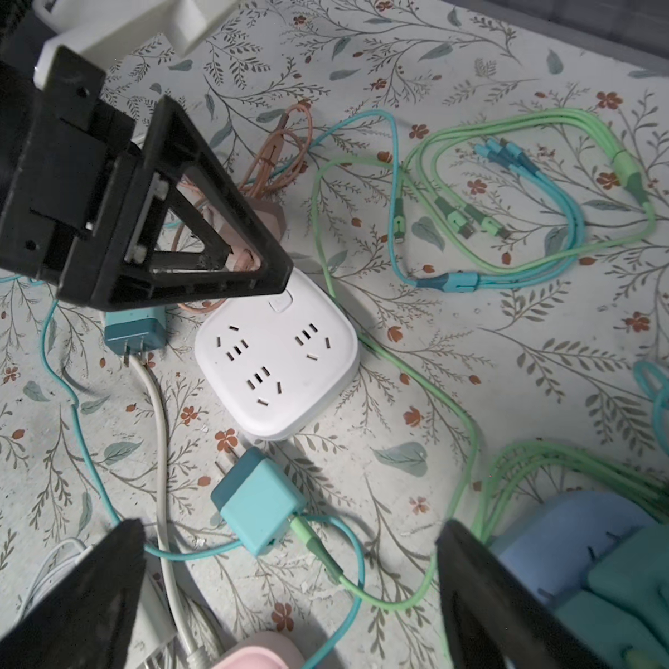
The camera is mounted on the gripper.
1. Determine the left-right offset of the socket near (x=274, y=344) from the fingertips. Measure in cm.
left 0.9
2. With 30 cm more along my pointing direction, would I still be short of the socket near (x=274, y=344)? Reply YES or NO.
NO
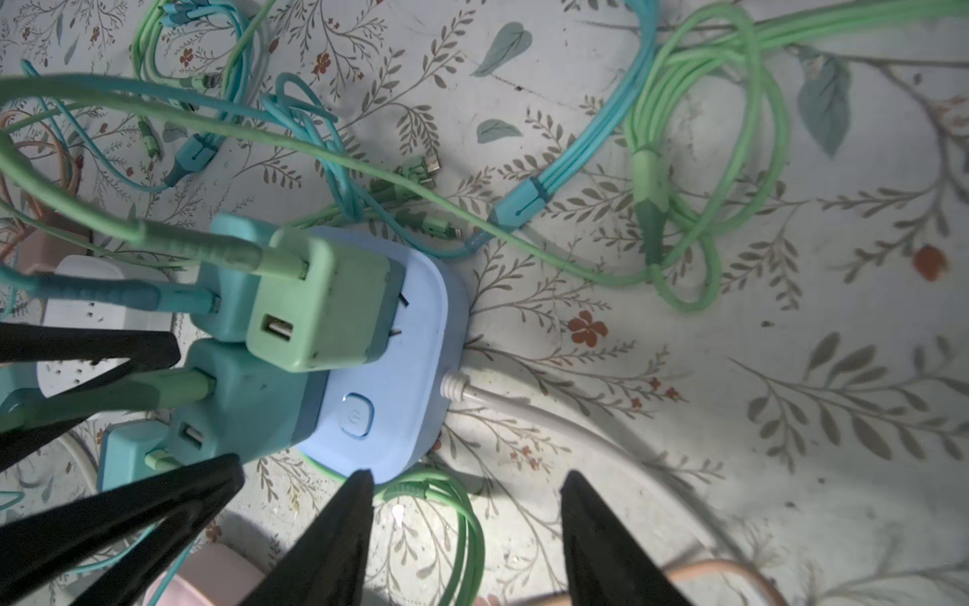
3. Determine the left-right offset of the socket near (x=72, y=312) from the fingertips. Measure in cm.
left 26.7
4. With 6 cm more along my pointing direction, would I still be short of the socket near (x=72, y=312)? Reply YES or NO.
YES
